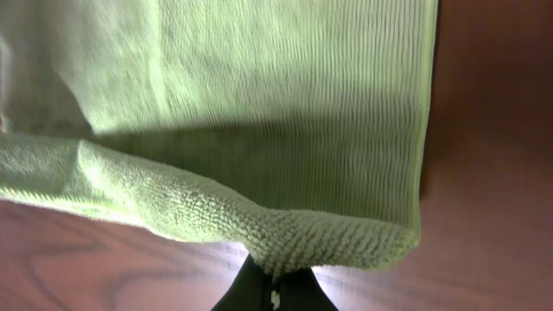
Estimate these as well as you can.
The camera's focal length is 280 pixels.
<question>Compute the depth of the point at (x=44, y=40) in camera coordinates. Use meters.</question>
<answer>Looks like 0.201 m.</answer>
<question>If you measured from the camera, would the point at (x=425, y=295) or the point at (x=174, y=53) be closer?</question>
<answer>Looks like the point at (x=425, y=295).</answer>
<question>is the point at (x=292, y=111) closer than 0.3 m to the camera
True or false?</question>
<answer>True.</answer>
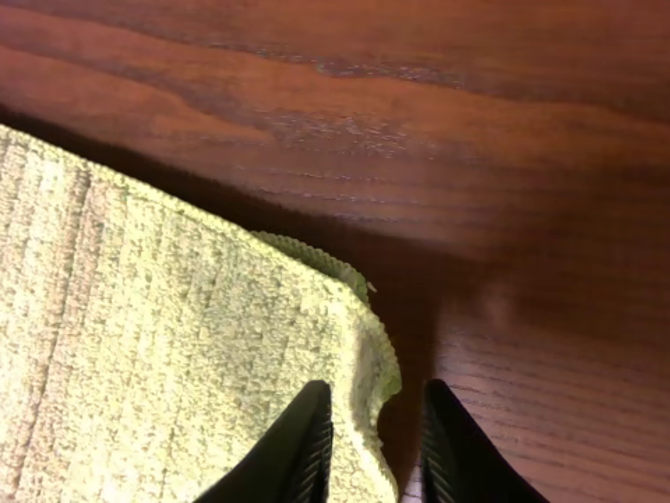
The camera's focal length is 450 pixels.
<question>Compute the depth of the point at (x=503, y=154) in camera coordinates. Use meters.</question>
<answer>Looks like 0.114 m.</answer>
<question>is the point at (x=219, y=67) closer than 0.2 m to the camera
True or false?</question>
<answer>True.</answer>
